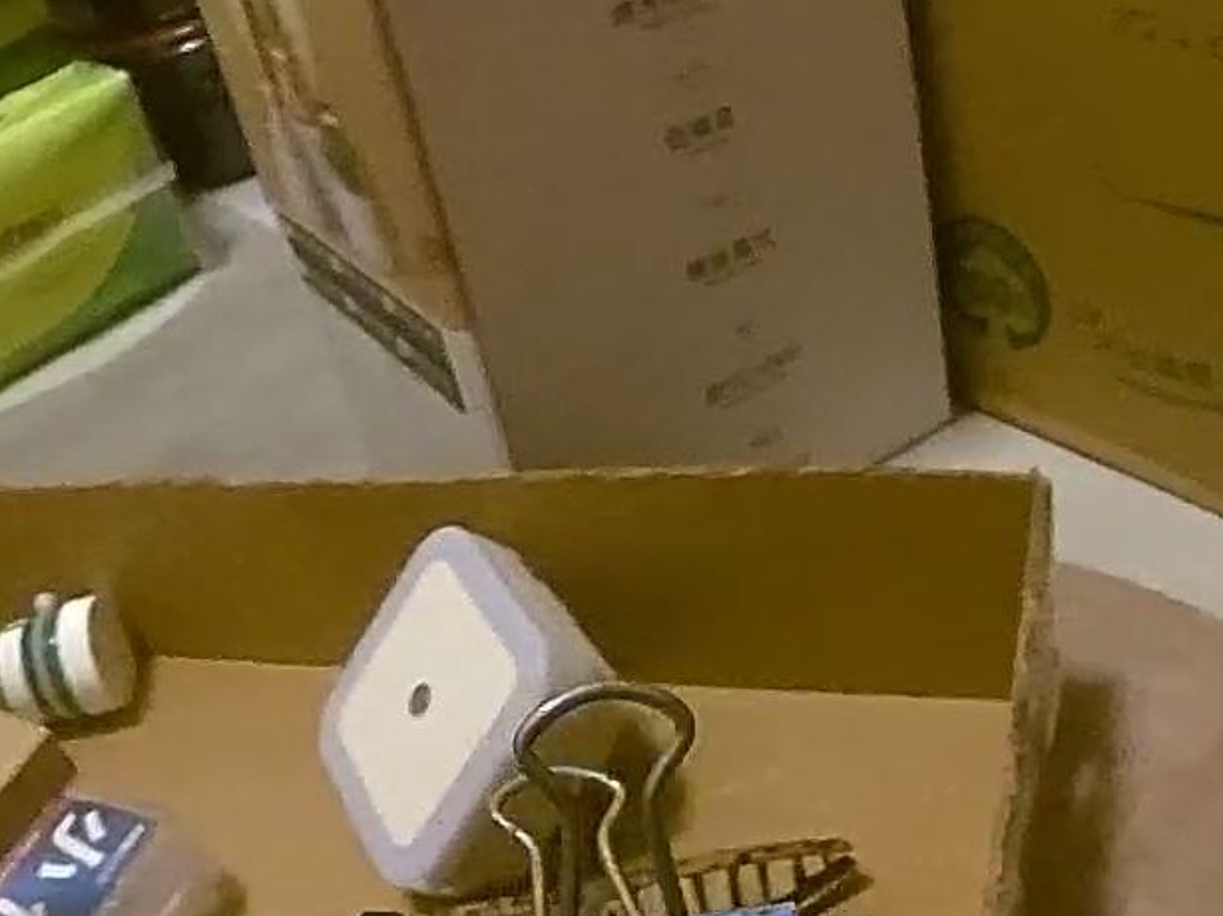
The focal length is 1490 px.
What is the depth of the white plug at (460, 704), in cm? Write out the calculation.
Actual size ≈ 7.3 cm
Endpoints: (388, 880), (521, 558)
Size in pixels = √((521 − 388)² + (880 − 558)²) = 348 px
Depth = focal length × actual size ÷ size in pixels = 1490 × 7.3 ÷ 348 = 31.3 cm
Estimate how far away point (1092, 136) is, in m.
0.327
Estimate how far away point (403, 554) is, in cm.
34.9
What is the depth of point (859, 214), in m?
0.362
